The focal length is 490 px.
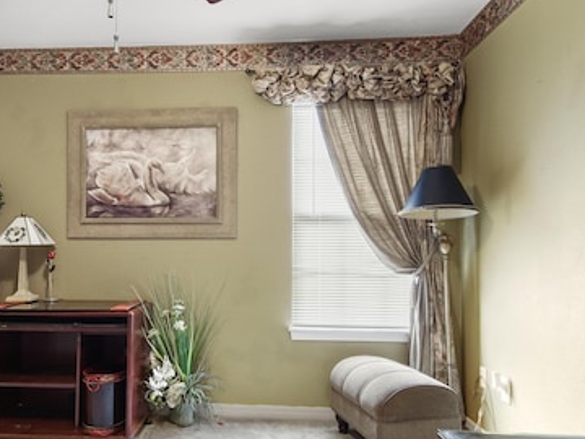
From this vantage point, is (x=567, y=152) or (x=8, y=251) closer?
(x=567, y=152)

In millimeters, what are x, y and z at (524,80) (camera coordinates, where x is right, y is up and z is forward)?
(1189, 727, 2756)

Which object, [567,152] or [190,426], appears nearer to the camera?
[567,152]

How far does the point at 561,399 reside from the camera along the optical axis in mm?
2412

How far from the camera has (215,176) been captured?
3510 mm

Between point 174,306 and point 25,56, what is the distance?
2.18 m

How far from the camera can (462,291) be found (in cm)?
351

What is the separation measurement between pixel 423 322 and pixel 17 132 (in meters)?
3.21

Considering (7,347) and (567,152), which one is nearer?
(567,152)

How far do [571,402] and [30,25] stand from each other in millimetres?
3686

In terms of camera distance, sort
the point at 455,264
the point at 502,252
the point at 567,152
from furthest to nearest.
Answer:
the point at 455,264
the point at 502,252
the point at 567,152

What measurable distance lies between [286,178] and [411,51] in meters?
1.24

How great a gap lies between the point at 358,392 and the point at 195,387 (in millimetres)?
1101

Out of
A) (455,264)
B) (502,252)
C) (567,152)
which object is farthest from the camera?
(455,264)

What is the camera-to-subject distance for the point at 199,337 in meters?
3.44

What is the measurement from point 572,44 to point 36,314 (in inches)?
124

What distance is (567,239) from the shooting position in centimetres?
237

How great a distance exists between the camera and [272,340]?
350 centimetres

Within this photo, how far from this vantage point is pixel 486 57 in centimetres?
320

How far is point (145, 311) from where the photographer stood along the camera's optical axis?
3.27 m

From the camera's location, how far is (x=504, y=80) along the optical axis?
2.97m

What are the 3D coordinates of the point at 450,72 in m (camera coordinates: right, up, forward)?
(1.03, 0.98, 3.44)

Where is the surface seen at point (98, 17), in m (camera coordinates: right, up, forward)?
(-1.25, 1.30, 3.00)
